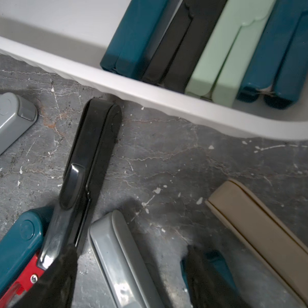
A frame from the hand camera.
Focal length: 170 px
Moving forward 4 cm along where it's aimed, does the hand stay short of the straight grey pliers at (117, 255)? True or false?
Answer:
false
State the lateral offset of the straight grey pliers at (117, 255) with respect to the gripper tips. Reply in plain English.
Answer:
Around 1.3 cm left.
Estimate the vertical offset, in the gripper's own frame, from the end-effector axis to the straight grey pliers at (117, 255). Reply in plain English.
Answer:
That's 3.5 cm down, gripper frame.
